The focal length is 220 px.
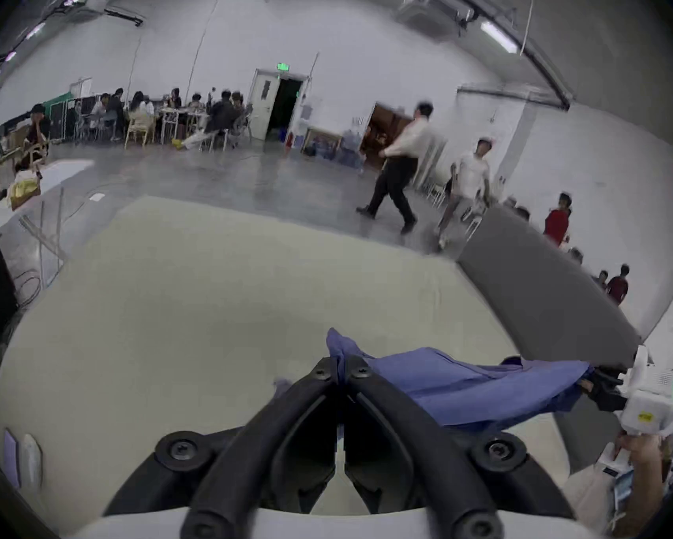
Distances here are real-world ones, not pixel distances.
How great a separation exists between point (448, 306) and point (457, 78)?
267.00 inches

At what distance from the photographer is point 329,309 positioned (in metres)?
0.621

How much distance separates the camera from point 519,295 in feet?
2.921

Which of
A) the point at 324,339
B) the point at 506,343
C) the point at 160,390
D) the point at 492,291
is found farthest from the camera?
the point at 492,291

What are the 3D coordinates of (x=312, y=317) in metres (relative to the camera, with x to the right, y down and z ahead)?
(-0.064, 0.126, 0.579)

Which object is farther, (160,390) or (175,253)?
(175,253)

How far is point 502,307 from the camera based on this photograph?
97.3 centimetres

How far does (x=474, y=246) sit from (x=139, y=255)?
1653mm

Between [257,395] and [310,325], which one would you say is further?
[310,325]

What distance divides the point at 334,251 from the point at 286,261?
196 millimetres

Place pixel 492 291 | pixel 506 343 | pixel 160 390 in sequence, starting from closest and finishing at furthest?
pixel 160 390 → pixel 506 343 → pixel 492 291

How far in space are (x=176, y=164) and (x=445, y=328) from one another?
115.07 inches

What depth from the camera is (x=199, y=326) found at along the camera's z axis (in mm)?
445

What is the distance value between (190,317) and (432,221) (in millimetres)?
3165

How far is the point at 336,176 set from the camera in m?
3.060

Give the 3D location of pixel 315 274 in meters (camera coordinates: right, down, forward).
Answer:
(-0.067, 0.015, 0.705)

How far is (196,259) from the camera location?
581 mm

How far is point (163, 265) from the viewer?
51.8 cm

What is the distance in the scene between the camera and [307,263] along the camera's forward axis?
2.382ft

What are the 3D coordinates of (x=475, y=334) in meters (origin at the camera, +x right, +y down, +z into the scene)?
(0.533, 0.256, 0.743)

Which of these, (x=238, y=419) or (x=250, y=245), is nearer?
(x=238, y=419)

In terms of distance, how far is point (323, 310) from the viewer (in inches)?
23.98

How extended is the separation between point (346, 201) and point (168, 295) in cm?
220.0
